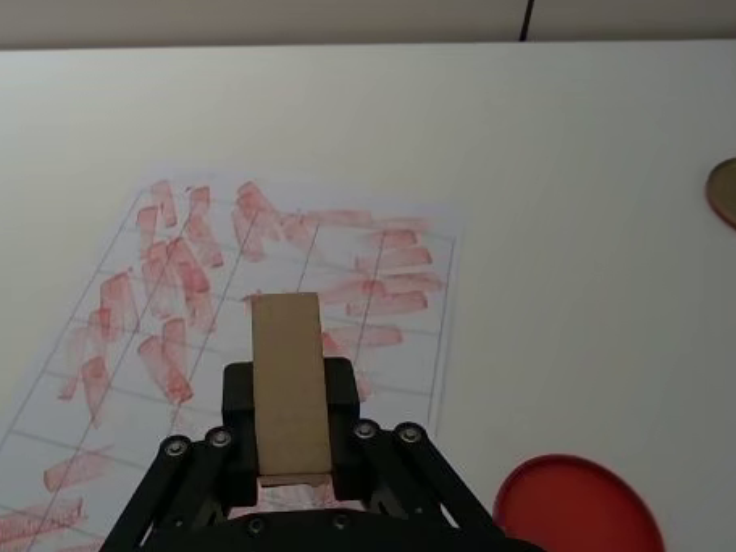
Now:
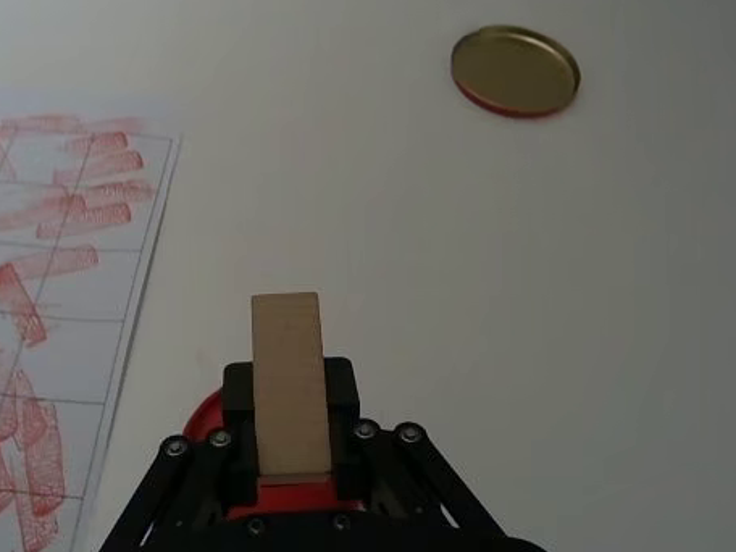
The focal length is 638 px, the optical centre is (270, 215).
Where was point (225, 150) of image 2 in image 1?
[501, 253]
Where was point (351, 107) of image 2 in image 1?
[612, 222]
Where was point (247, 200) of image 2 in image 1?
[526, 299]
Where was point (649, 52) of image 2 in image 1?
out of view
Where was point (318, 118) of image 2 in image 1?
[583, 230]
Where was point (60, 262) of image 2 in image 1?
[369, 337]
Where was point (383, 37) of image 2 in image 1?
[636, 160]
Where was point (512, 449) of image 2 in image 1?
out of view
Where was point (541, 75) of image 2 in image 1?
out of view
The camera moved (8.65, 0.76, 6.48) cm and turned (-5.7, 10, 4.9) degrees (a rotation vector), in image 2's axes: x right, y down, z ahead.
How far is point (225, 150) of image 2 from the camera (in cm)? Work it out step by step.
Same point in image 1: (501, 253)
Lens distortion: small
Corrected for the turn = (501, 253) rotated by (5.7, -10, -4.9) degrees = (381, 175)
Parallax in x = 381 - 225 = 156 px
Pixels from centre = 381 - 270 = 111 px
Depth = (focal length * move right - pixels from centre * move ahead) / parallax = (638 * 8.65 - 111 * 6.48) / 156 = (5518.7 - 719.28) / 156 = 4799.42 / 156 = 30.8 cm
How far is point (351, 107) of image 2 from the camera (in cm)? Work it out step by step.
Same point in image 1: (612, 222)
Lens distortion: small
Corrected for the turn = (612, 222) rotated by (5.7, -10, -4.9) degrees = (478, 137)
Parallax in x = 478 - 351 = 127 px
Pixels from centre = 478 - 270 = 208 px
Depth = (focal length * move right - pixels from centre * move ahead) / parallax = (638 * 8.65 - 208 * 6.48) / 127 = (5518.7 - 1347.84) / 127 = 4170.86 / 127 = 32.8 cm
